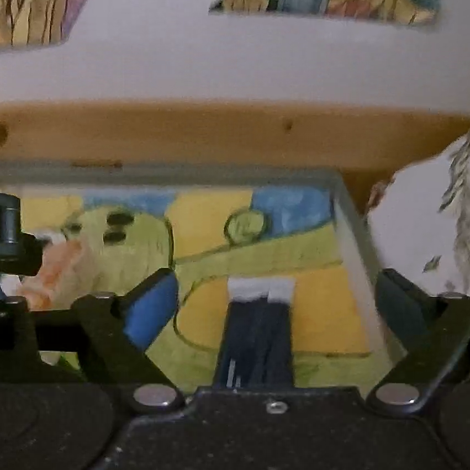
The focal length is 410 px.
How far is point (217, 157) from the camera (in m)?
0.352
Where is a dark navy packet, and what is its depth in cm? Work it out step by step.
Location: (256, 340)
Endpoints: (223, 332), (290, 332)
Size in the image = 290 - 223 = 67 px
Real size ~ 3.5 cm
Distance from the camera = focal length * real size / size in the image = 410 * 3.5 / 67 = 21.4 cm
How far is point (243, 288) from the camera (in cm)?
26.5
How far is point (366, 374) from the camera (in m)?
0.197
